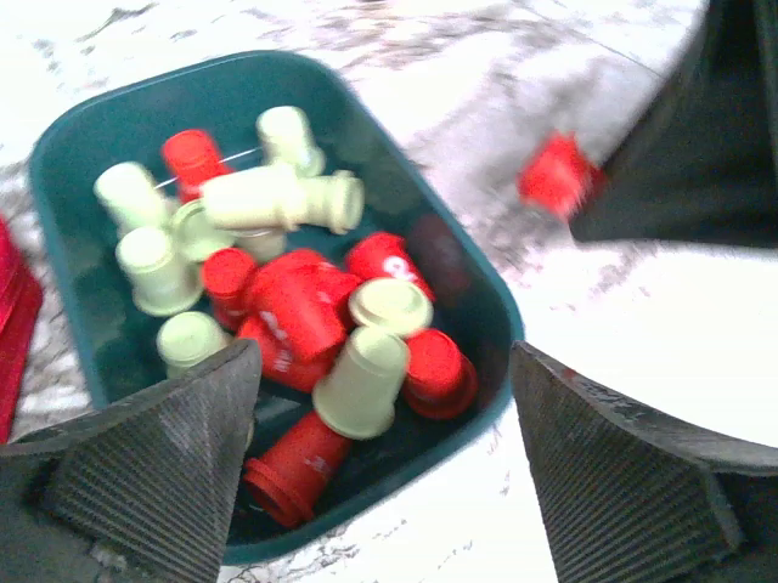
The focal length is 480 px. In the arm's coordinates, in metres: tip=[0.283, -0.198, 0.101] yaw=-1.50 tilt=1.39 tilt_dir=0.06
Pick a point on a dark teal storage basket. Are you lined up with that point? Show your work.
Dark teal storage basket: pixel (216, 96)
Spot straight below the gripper: (367, 392)
Offset right in the picture ≈ -0.090 m
Offset up in the picture ≈ 0.176 m
Picture right, in the arm's axes = (cos(yaw), sin(yaw)) = (cos(-1.50), sin(-1.50)) = (0.071, -0.997)
Picture up, in the arm's axes = (-sin(yaw), cos(yaw)) = (0.997, 0.071)
Move = offset right × picture right + offset up × picture up = -0.090 × (0.071, -0.997) + 0.176 × (0.997, 0.071) = (0.169, 0.102) m
Target = tip + move = (0.283, -0.198) + (0.169, 0.102) = (0.452, -0.096) m
Length of the move = √(0.169² + 0.102²) = 0.197 m
Lined up (within 0.02 m)? 0.197 ≥ 0.02, so no
